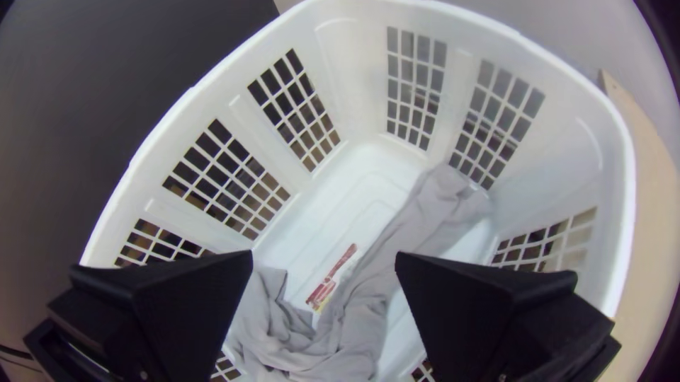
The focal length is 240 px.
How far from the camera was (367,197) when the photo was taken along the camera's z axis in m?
0.40

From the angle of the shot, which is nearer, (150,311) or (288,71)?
(150,311)

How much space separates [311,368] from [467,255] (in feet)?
0.93

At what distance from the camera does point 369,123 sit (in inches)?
15.56

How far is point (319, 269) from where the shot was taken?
37.8cm

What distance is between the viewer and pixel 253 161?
0.32 metres

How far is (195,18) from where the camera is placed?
0.53 metres

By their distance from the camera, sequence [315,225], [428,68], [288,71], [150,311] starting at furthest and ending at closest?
[315,225]
[288,71]
[428,68]
[150,311]

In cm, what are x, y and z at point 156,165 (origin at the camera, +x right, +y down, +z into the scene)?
(-17.9, -3.3, 21.9)

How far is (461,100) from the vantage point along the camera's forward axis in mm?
246

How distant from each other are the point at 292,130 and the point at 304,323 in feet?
0.96

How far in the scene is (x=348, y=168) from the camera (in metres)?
0.42

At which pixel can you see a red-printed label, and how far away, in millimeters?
(330, 284), 363 millimeters

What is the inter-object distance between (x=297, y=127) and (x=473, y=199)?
28.2 centimetres

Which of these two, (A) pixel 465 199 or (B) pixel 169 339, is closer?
(B) pixel 169 339

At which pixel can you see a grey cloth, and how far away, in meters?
(418,226), 0.340 meters

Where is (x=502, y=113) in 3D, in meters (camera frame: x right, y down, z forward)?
(0.203, -0.093, 0.210)

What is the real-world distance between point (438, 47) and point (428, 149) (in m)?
0.17

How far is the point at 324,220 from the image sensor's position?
1.338 feet
